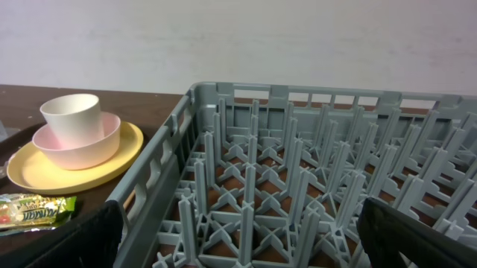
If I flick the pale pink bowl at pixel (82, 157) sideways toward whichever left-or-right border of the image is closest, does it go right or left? left
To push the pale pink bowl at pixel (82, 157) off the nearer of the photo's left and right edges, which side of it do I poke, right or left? right
